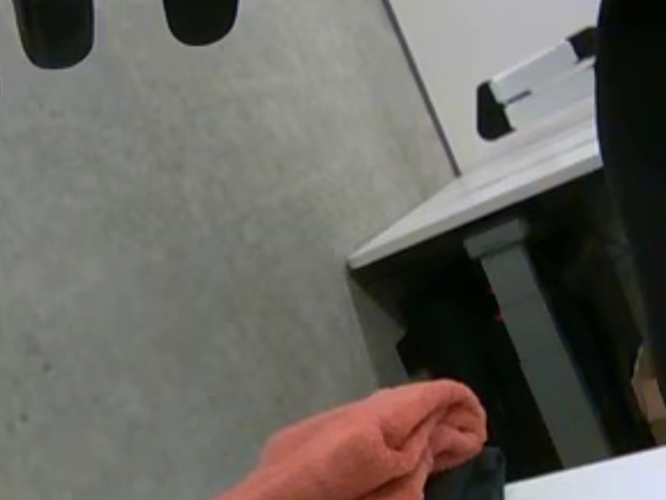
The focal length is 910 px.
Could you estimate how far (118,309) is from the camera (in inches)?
44.13

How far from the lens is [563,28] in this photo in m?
2.606

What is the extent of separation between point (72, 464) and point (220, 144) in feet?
2.390

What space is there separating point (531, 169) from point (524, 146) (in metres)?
0.541

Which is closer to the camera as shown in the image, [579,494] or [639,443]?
[579,494]

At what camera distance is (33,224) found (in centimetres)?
103.8

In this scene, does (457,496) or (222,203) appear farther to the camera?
(222,203)

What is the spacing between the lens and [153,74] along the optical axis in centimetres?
142.8

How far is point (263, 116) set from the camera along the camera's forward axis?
1.750 m

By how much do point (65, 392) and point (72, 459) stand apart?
77mm

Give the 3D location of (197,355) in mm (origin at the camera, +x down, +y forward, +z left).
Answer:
(147, 1243, 190)

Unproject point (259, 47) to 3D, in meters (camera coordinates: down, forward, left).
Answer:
(-0.397, 1.848, 0.151)

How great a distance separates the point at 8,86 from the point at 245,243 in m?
0.507

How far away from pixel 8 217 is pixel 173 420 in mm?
332

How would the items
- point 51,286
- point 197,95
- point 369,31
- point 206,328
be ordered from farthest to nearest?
point 369,31
point 197,95
point 206,328
point 51,286

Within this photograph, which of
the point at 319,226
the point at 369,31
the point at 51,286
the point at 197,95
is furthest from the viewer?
the point at 369,31

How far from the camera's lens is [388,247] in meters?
1.838

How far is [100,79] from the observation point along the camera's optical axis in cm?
128.6

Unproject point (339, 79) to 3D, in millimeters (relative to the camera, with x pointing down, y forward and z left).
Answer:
(-396, 2211, -10)

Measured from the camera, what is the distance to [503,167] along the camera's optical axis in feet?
7.362

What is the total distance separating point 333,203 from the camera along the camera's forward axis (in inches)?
74.82

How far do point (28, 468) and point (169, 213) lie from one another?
51.7 centimetres

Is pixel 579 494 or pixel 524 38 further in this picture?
pixel 524 38
